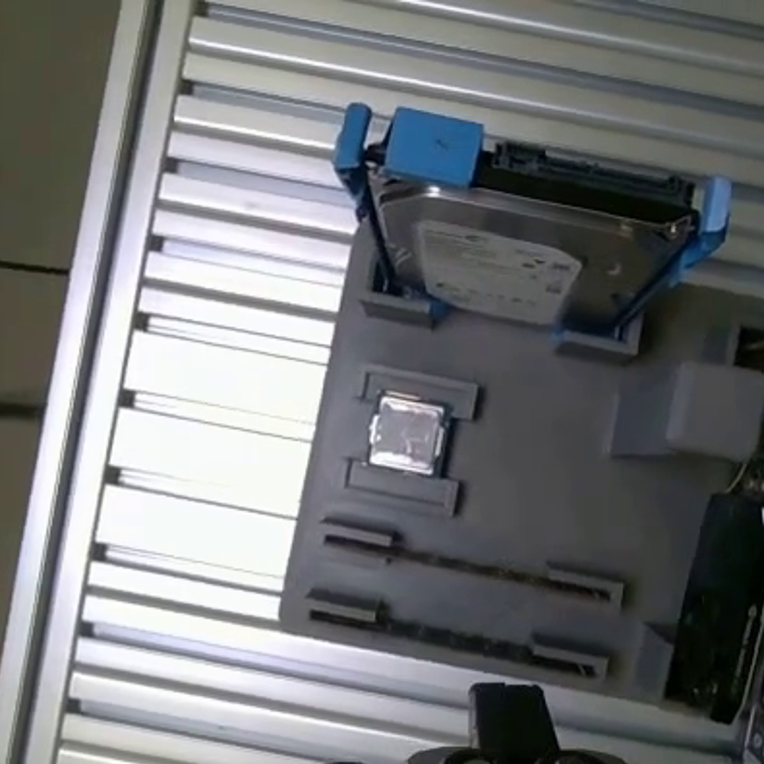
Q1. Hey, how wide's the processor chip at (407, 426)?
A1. About 3.5 cm across.

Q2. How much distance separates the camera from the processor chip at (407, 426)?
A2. Estimated at 36.0 cm.

